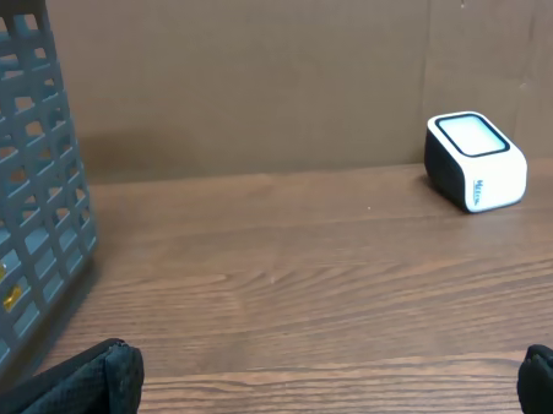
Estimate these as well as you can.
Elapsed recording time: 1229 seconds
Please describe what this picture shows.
The picture shows a wood-grain surface with a grey lattice-sided container at the left, a small white and black device at the right, a plain brown backdrop behind them, and dark gripper fingertips at the lower edges.
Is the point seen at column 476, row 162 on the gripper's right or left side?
right
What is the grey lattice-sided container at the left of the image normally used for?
It is normally used for holding and storing small items.
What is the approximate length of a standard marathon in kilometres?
About 42.2 kilometres
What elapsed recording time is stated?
1229 seconds
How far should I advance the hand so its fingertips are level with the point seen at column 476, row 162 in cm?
37.7 centimetres
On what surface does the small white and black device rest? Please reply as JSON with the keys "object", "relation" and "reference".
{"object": "small white and black device", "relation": "on", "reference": "wood-grain surface"}
